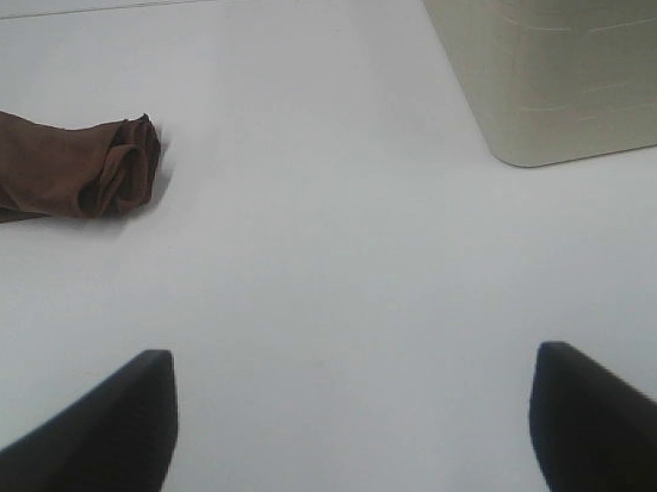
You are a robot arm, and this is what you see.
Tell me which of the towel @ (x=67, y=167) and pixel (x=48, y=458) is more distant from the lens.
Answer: The towel @ (x=67, y=167)
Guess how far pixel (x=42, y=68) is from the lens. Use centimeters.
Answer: About 63.8 cm
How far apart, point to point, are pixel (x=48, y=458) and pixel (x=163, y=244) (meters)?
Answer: About 0.402 m
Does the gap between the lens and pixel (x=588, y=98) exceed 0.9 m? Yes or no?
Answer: No
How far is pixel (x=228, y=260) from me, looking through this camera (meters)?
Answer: About 0.454 m
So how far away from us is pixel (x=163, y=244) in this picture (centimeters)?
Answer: About 47.1 cm
